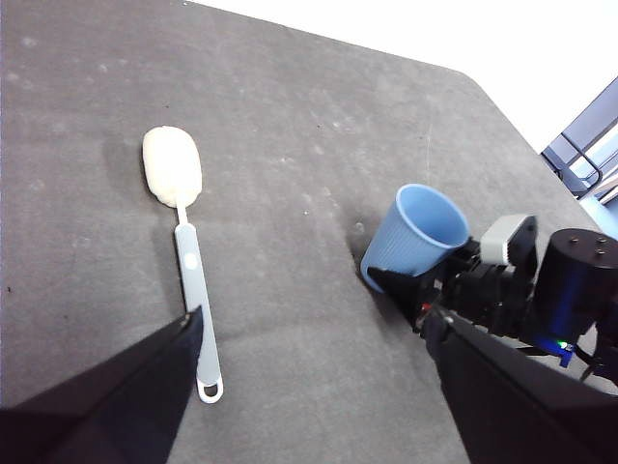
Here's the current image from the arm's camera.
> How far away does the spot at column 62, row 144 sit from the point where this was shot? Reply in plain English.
17.5 inches, roughly.
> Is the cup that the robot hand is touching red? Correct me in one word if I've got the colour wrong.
Blue
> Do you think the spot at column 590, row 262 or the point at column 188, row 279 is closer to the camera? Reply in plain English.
The spot at column 590, row 262 is closest.
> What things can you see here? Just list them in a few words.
Blue cup, white-headed brush, black robot hand, grey tabletop
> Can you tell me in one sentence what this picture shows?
A black robot hand reaches a blue cup on a dark grey table, with a pale long-handled brush-like tool lying off to the left.
